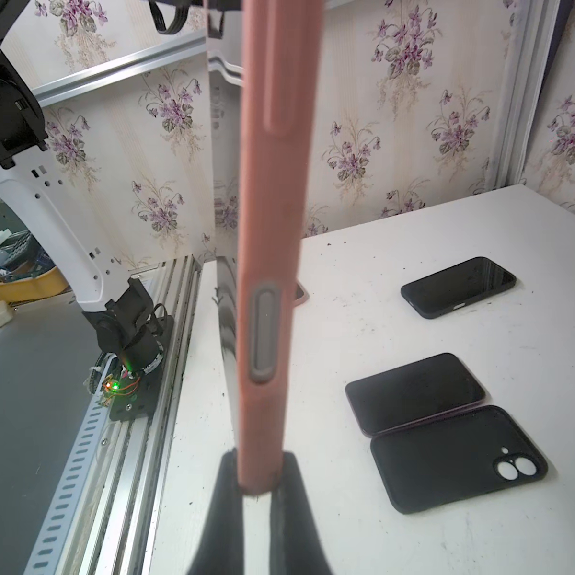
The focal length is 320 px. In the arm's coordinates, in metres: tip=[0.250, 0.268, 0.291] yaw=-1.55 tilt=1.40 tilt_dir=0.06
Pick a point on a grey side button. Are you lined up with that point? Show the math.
Grey side button: at (265, 302)
Going straight down, the gripper lands: below the image
Gap right in the image ~ 0.017 m
Gap up in the image ~ -0.002 m
Image right, in the arm's axes = (cos(yaw), sin(yaw)) = (cos(-1.55), sin(-1.55)) = (0.021, -1.000)
Image up, in the arm's axes = (-sin(yaw), cos(yaw)) = (1.000, 0.021)
Move = gap right * image right + gap up * image up = 0.017 * (0.021, -1.000) + (-0.002) * (1.000, 0.021) = (-0.002, -0.017) m
Goal = tip + move = (0.250, 0.268) + (-0.002, -0.017) = (0.248, 0.251) m
Distance to move = sqrt((-0.002)**2 + (-0.017)**2) = 0.017 m
Lined up (within 0.02 m)? 0.017 < 0.02, so yes
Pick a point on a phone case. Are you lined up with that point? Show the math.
Phone case: at (451, 460)
Going straight down, the gripper lands: below the image
Gap right in the image ~ 0.145 m
Gap up in the image ~ 0.117 m
Image right, in the arm's axes = (cos(yaw), sin(yaw)) = (cos(-1.55), sin(-1.55)) = (0.021, -1.000)
Image up, in the arm's axes = (-sin(yaw), cos(yaw)) = (1.000, 0.021)
Move = gap right * image right + gap up * image up = 0.145 * (0.021, -1.000) + 0.117 * (1.000, 0.021) = (0.120, -0.143) m
Goal = tip + move = (0.250, 0.268) + (0.120, -0.143) = (0.370, 0.125) m
Distance to move = sqrt(0.120**2 + (-0.143)**2) = 0.187 m
Lined up (within 0.02 m)? 0.187 >= 0.02, so no
